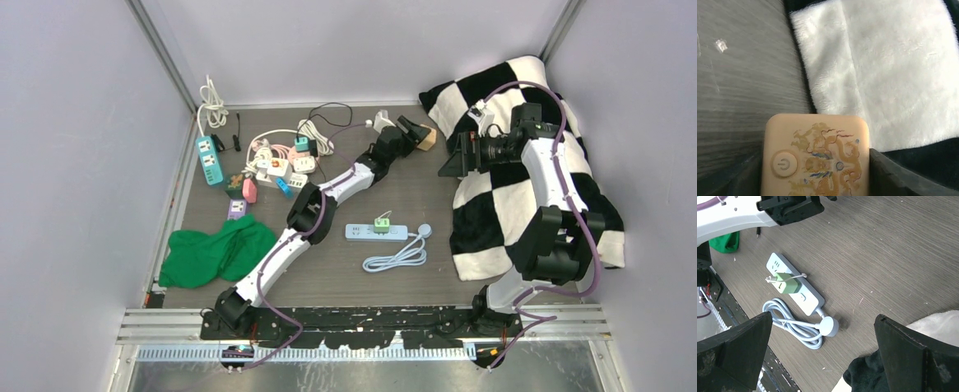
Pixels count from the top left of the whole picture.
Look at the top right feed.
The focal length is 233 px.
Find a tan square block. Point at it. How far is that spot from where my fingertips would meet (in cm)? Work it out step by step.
Where the fingertips would meet: at (816, 153), depth ≈ 14.9 cm
Tan square block: at (815, 167), depth ≈ 11.3 cm
Forward = object depth − fingertip depth = 11.3 − 14.9 = -3.6 cm
Right of the fingertips ≈ 0.0 cm
Down from the fingertips ≈ 0.2 cm
Distance = √(forward² + right² + down²) = √((-3.6)² + 0.0² + 0.2²) = 3.6 cm
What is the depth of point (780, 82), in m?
0.17
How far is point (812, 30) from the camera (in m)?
0.20
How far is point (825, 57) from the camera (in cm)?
21.2
